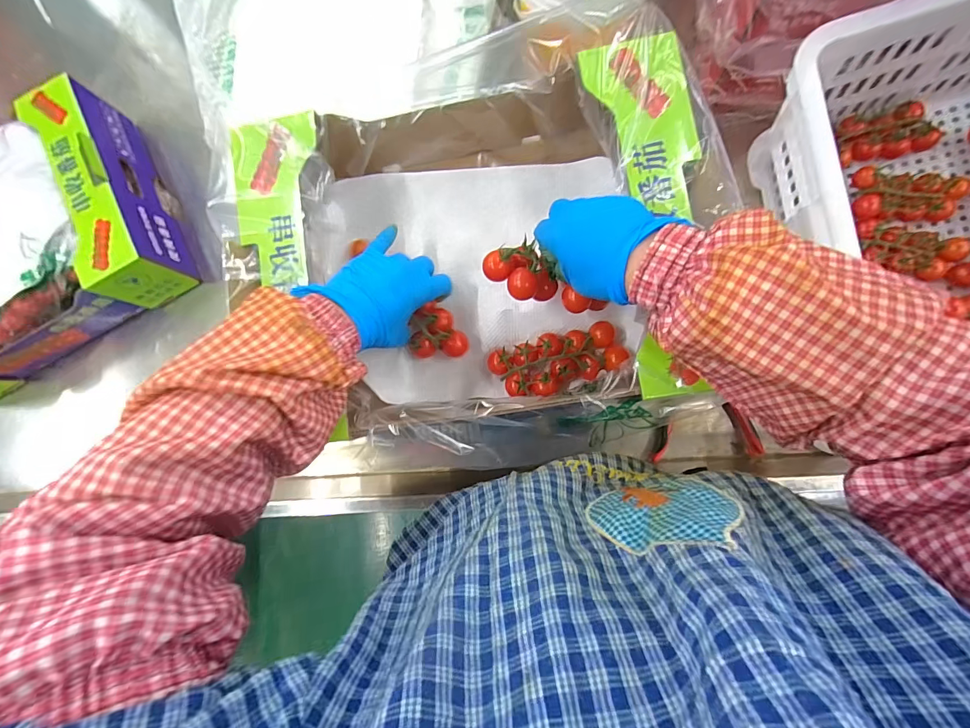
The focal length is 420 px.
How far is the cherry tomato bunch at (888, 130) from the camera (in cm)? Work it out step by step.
Opposite edges: (839, 158), (943, 132)
Actual span ~ 12.1 cm
Apparent span = sqrt((943 - 839)**2 + (158 - 132)**2) = 107 px
Depth = focal length * actual span / apparent span = 420 * 12.1 / 107 = 47.5 cm
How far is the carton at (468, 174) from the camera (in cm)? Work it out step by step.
Opposite edges: (264, 283), (712, 116)
Actual span ~ 44.1 cm
Apparent span = sqrt((712 - 264)**2 + (283 - 116)**2) = 478 px
Depth = focal length * actual span / apparent span = 420 * 44.1 / 478 = 38.7 cm
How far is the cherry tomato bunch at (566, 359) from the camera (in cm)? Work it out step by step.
Opposite edges: (491, 372), (617, 331)
Actual span ~ 12.8 cm
Apparent span = sqrt((617 - 491)**2 + (372 - 331)**2) = 133 px
Depth = focal length * actual span / apparent span = 420 * 12.8 / 133 = 40.4 cm
